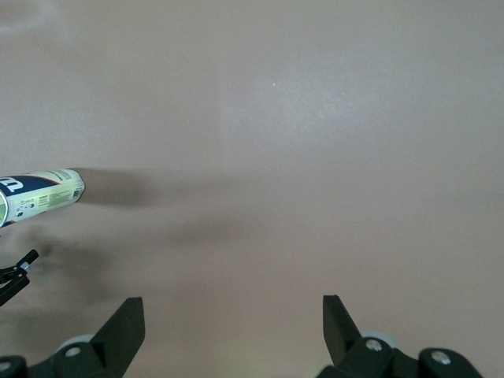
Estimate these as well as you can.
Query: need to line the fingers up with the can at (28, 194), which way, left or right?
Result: left
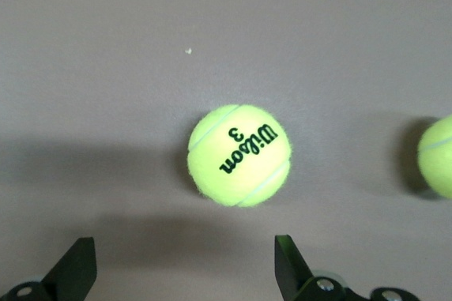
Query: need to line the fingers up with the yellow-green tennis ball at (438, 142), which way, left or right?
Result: right
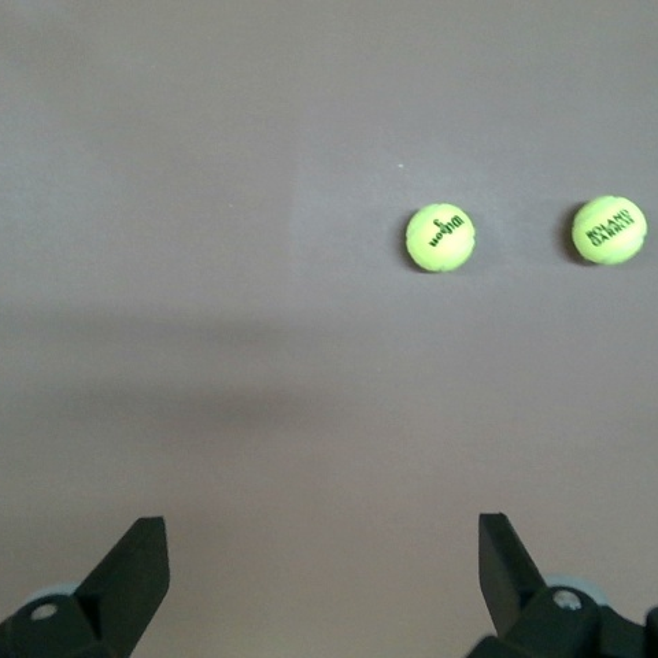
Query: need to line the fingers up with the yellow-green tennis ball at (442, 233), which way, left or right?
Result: right
